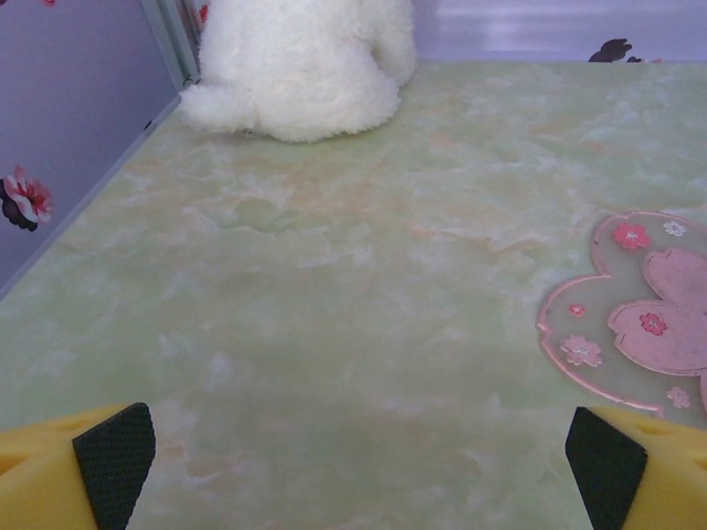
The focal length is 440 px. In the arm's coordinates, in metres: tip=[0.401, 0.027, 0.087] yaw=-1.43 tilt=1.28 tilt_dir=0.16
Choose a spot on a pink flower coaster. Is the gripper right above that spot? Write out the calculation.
Pink flower coaster: at (645, 309)
Where the gripper would land: (372, 500)
Error right in the picture ≈ 0.121 m
Error up in the picture ≈ 0.074 m
Picture right, in the arm's axes = (cos(yaw), sin(yaw)) = (cos(-1.43), sin(-1.43)) = (0.140, -0.990)
Picture up, in the arm's axes = (-sin(yaw), cos(yaw)) = (0.990, 0.140)
Move = error right × picture right + error up × picture up = 0.121 × (0.140, -0.990) + 0.074 × (0.990, 0.140) = (0.090, -0.109) m
New position = tip + move = (0.401, 0.027) + (0.090, -0.109) = (0.491, -0.082) m
Length of the move = √(0.090² + (-0.109)²) = 0.141 m
Lined up (within 0.02 m)? 0.141 ≥ 0.02, so no
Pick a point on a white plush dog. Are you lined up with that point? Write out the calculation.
White plush dog: at (298, 61)
Where the gripper would land: (372, 500)
Error right in the picture ≈ -0.038 m
Error up in the picture ≈ 0.215 m
Picture right, in the arm's axes = (cos(yaw), sin(yaw)) = (cos(-1.43), sin(-1.43)) = (0.140, -0.990)
Picture up, in the arm's axes = (-sin(yaw), cos(yaw)) = (0.990, 0.140)
Move = error right × picture right + error up × picture up = -0.038 × (0.140, -0.990) + 0.215 × (0.990, 0.140) = (0.208, 0.068) m
New position = tip + move = (0.401, 0.027) + (0.208, 0.068) = (0.609, 0.095) m
Length of the move = √(0.208² + 0.068²) = 0.219 m
Lined up (within 0.02 m)? 0.219 ≥ 0.02, so no
